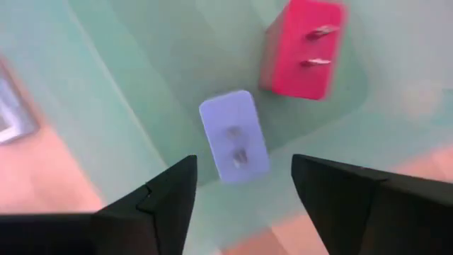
Question: For alignment with the red plug block at column 304, row 49, is a rightward move of the end effector required?
Answer: Yes

Question: To line the hand up with the small lavender plug block at column 233, row 137, how far left or right, and how far up or down? Answer in a sentence.
Answer: Depth aside, aligning with the small lavender plug block at column 233, row 137 needs a move of 0.3 inches left and 0.3 inches up.

Question: What depth does the camera see the small lavender plug block at column 233, row 137 at? Answer in a sentence.
Answer: The estimated depth of the small lavender plug block at column 233, row 137 from the camera is 4.7 inches.

